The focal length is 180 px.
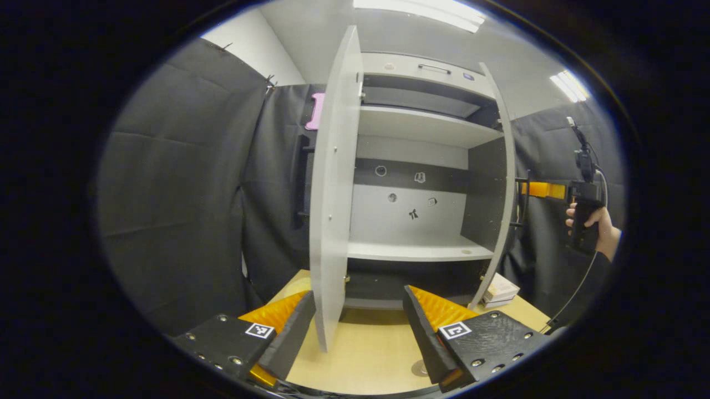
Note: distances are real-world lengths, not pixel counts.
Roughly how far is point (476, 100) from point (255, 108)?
124.3cm

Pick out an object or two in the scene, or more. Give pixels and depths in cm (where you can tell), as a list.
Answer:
- cabinet [421, 166]: 69.2 cm
- bench [360, 354]

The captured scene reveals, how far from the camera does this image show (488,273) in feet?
1.368

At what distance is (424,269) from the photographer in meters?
0.711

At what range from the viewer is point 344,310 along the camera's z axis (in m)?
0.565

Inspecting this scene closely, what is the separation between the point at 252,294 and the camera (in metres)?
0.889

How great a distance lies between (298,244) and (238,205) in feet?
1.421

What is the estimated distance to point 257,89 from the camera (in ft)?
2.782

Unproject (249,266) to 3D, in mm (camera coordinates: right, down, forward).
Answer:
(-697, 475, 943)

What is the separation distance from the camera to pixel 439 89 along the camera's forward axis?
1.490 feet

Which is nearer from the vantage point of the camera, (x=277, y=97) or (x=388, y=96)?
(x=388, y=96)

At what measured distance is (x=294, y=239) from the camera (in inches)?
36.76

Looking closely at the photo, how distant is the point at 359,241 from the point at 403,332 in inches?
16.35

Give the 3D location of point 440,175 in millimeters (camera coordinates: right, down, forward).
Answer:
(361, -132, 688)

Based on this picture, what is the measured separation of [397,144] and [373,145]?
10.4cm

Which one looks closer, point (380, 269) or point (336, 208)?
point (336, 208)

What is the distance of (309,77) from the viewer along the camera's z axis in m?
2.066

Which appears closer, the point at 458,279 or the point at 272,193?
the point at 458,279
